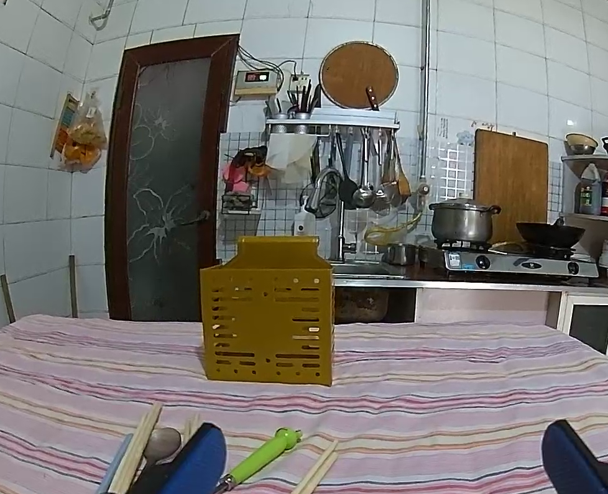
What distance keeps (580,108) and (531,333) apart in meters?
1.888

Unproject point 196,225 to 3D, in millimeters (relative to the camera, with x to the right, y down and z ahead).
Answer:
(-519, -115, 1795)

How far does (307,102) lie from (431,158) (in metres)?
0.627

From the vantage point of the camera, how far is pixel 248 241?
0.492 m

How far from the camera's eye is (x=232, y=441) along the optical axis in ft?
0.945

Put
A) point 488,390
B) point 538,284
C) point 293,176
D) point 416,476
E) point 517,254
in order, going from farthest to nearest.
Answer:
point 293,176 → point 517,254 → point 538,284 → point 488,390 → point 416,476

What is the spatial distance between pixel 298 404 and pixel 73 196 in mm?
1963

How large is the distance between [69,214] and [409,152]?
175.8cm

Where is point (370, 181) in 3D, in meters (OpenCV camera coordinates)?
(0.281, -0.292, 1.649)

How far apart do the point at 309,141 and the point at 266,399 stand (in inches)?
55.16

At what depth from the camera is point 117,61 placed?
1.737 metres

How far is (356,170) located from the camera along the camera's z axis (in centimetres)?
165.3

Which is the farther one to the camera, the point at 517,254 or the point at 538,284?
the point at 517,254

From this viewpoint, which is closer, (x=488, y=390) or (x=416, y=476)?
(x=416, y=476)

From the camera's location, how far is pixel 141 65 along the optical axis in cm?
174.4

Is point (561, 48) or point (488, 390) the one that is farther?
point (561, 48)

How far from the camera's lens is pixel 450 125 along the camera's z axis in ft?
5.577

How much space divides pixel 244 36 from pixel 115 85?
2.326ft

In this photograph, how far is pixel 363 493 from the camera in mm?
215

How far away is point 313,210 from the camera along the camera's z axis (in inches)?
65.44

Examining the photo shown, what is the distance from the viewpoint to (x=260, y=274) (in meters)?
0.414

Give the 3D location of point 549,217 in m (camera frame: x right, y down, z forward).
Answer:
(1.258, -0.202, 1.708)

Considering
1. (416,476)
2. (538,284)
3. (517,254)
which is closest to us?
(416,476)
